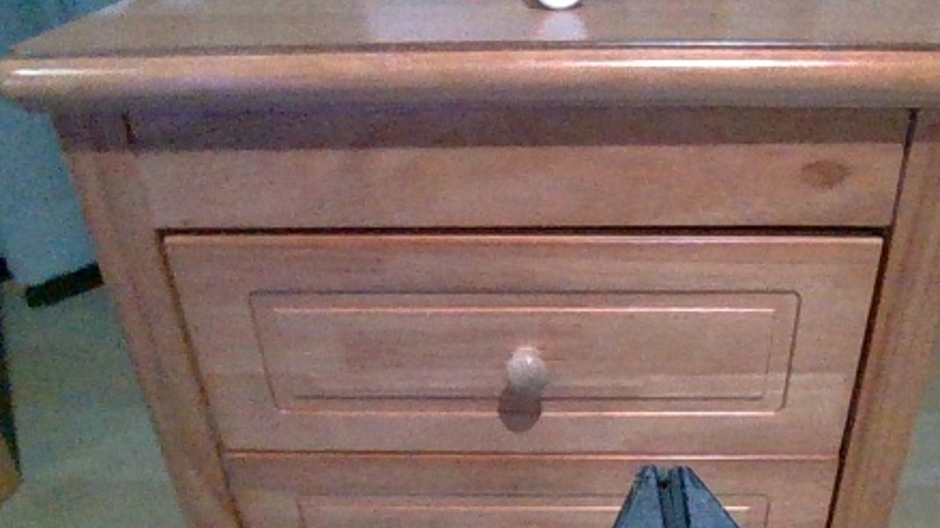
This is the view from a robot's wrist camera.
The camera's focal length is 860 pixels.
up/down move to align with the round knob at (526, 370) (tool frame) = 196 millimetres down
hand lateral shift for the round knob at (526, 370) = 44 millimetres to the left
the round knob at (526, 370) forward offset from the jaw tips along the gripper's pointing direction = 314 millimetres
